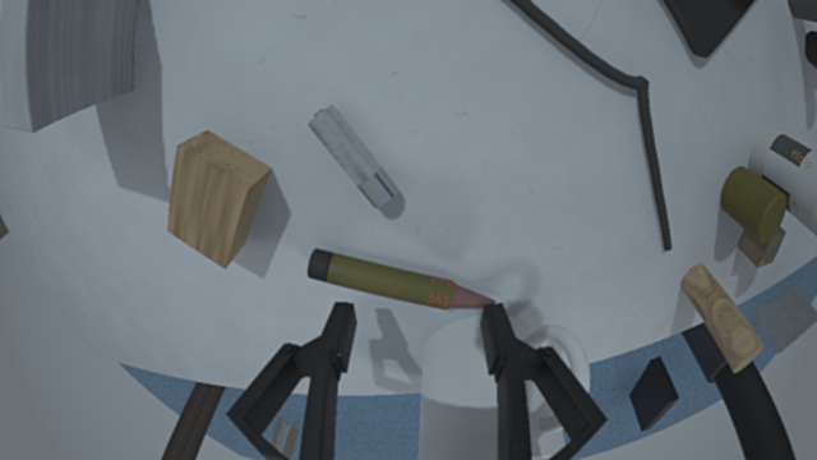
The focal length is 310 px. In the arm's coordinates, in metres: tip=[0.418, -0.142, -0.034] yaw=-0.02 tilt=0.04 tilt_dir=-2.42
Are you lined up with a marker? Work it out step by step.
Marker: at (392, 281)
Where the gripper would land: (420, 277)
Offset right in the picture ≈ -0.015 m
Offset up in the picture ≈ 0.002 m
Picture right, in the arm's axes = (cos(yaw), sin(yaw)) = (cos(-0.02), sin(-0.02)) = (1.000, -0.020)
Picture up, in the arm's axes = (-sin(yaw), cos(yaw)) = (0.020, 1.000)
Move = offset right × picture right + offset up × picture up = -0.015 × (1.000, -0.020) + 0.002 × (0.020, 1.000) = (-0.015, 0.002) m
New position = tip + move = (0.418, -0.142) + (-0.015, 0.002) = (0.403, -0.140) m
Length of the move = √((-0.015)² + 0.002²) = 0.015 m
Lined up (within 0.02 m)? 0.015 < 0.02, so yes
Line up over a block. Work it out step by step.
Block: at (215, 196)
Where the gripper would land: (420, 277)
Offset right in the picture ≈ -0.099 m
Offset up in the picture ≈ 0.059 m
Picture right, in the arm's axes = (cos(yaw), sin(yaw)) = (cos(-0.02), sin(-0.02)) = (1.000, -0.020)
Picture up, in the arm's axes = (-sin(yaw), cos(yaw)) = (0.020, 1.000)
Move = offset right × picture right + offset up × picture up = -0.099 × (1.000, -0.020) + 0.059 × (0.020, 1.000) = (-0.098, 0.061) m
New position = tip + move = (0.418, -0.142) + (-0.098, 0.061) = (0.320, -0.081) m
Length of the move = √((-0.098)² + 0.061²) = 0.115 m
Lined up already (within 0.02 m)? 0.115 ≥ 0.02, so no
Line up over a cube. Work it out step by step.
Cube: at (749, 248)
Where the gripper would land: (420, 277)
Offset right in the picture ≈ 0.269 m
Offset up in the picture ≈ 0.023 m
Picture right, in the arm's axes = (cos(yaw), sin(yaw)) = (cos(-0.02), sin(-0.02)) = (1.000, -0.020)
Picture up, in the arm's axes = (-sin(yaw), cos(yaw)) = (0.020, 1.000)
Move = offset right × picture right + offset up × picture up = 0.269 × (1.000, -0.020) + 0.023 × (0.020, 1.000) = (0.269, 0.018) m
New position = tip + move = (0.418, -0.142) + (0.269, 0.018) = (0.687, -0.124) m
Length of the move = √(0.269² + 0.018²) = 0.270 m
Lined up already (within 0.02 m)? 0.270 ≥ 0.02, so no
